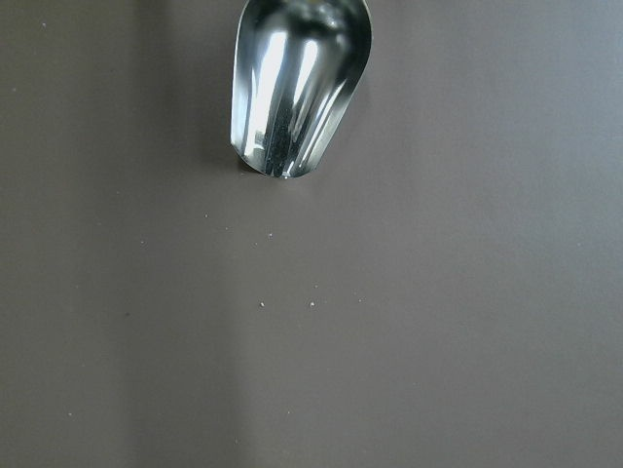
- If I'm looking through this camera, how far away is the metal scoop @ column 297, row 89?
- roughly 340 millimeters
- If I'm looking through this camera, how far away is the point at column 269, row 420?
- roughly 358 millimeters
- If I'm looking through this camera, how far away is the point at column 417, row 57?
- roughly 365 millimeters
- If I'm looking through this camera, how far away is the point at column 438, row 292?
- roughly 363 millimeters
